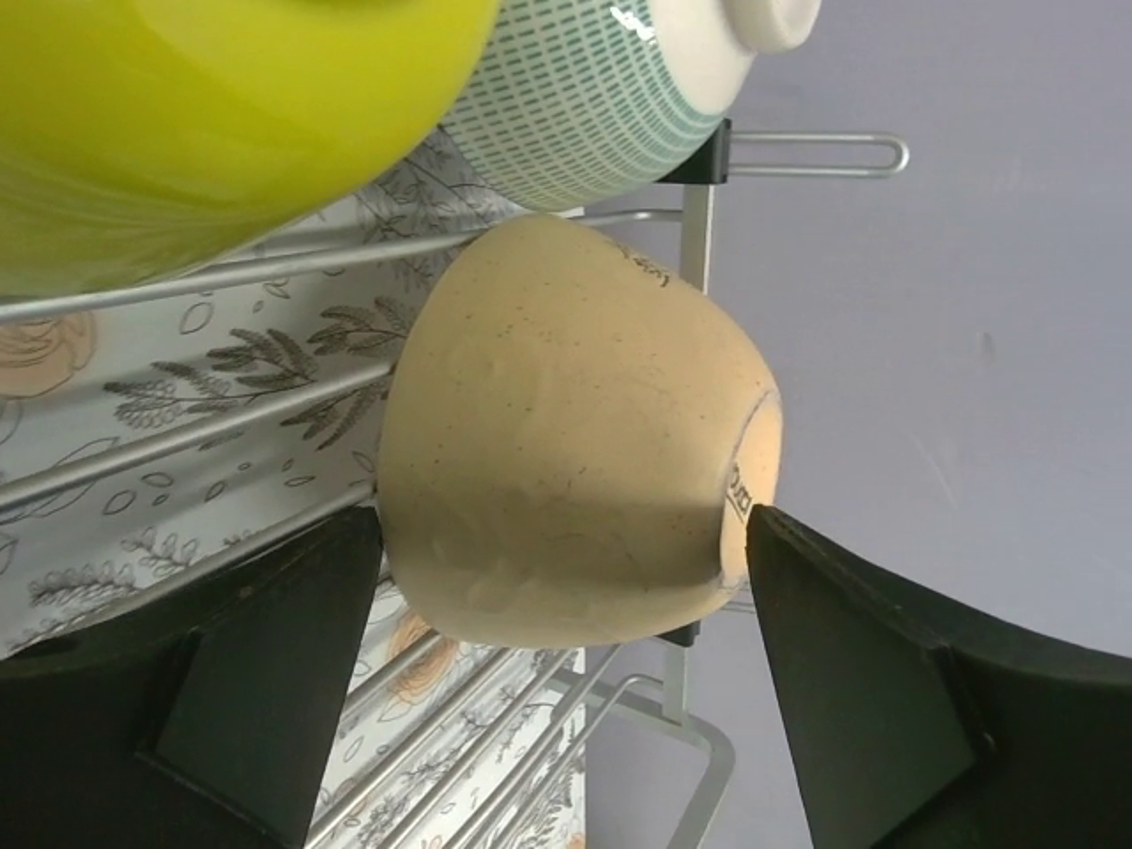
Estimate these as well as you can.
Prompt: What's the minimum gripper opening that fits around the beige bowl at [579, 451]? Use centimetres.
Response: I'd put it at 9 centimetres.

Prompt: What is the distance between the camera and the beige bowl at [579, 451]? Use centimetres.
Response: Close to 13 centimetres.

